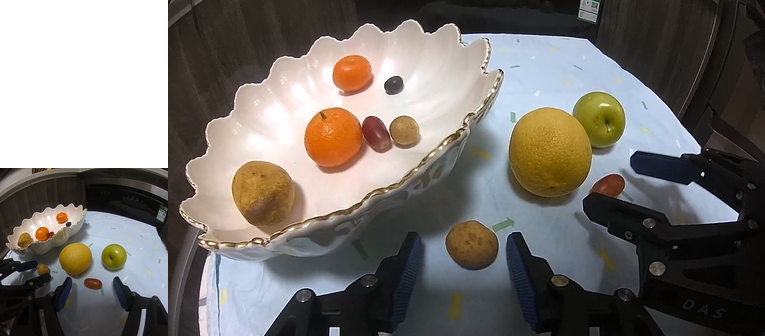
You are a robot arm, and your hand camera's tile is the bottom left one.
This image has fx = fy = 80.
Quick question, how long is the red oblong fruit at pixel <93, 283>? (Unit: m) 0.031 m
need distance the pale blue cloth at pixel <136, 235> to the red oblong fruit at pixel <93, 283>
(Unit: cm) 21.4 cm
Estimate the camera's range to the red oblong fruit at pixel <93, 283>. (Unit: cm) 12.3 cm
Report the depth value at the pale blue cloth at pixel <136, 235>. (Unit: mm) 230 mm
